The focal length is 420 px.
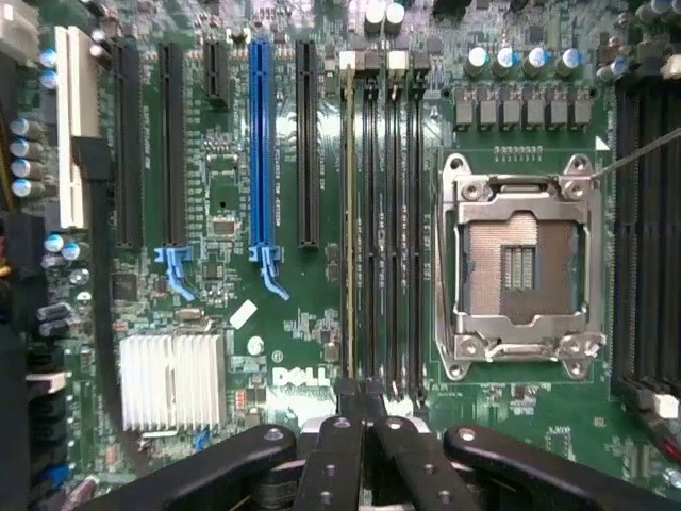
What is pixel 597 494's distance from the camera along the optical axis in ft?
0.252

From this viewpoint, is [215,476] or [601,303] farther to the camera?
[601,303]

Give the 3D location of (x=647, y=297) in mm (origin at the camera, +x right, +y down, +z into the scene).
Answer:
(141, 17, 190)

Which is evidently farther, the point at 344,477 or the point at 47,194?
the point at 47,194

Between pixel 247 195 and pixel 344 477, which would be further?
pixel 247 195

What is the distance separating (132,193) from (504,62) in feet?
0.577

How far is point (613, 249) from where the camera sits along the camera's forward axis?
192mm

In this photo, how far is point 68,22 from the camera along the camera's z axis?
0.192 meters

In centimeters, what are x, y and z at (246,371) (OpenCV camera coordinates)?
(-4.4, 5.2, 19.6)

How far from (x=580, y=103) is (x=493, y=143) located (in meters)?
0.041

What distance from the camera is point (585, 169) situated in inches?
7.48

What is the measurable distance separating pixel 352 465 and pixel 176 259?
0.128 meters

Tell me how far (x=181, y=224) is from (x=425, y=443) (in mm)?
144

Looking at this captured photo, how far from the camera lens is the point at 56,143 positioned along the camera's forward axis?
19.3cm

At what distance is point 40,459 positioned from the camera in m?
0.186

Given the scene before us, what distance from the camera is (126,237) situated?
0.187 meters

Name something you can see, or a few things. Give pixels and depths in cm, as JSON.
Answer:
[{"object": "empty CPU socket", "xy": [520, 266], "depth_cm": 19.1}]

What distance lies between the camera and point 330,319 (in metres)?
0.195
